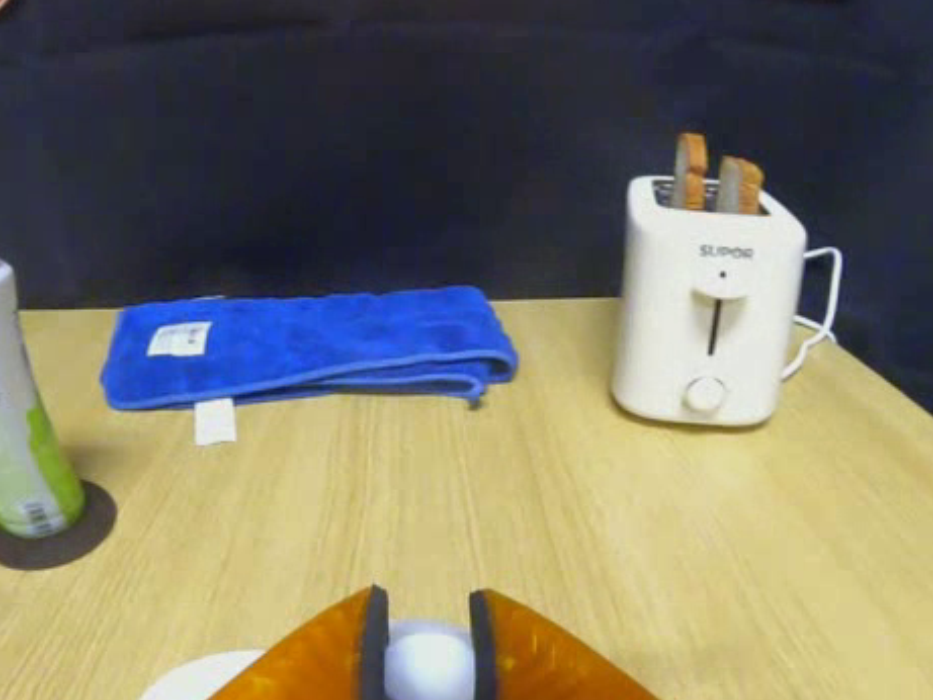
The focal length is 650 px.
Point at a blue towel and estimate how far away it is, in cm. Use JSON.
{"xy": [302, 346], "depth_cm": 56.1}
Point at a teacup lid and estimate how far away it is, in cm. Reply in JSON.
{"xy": [426, 672], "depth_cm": 11.5}
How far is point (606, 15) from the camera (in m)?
0.548
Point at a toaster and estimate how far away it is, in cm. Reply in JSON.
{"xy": [709, 304], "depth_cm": 42.6}
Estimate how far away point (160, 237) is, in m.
0.660
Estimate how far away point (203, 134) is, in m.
0.611
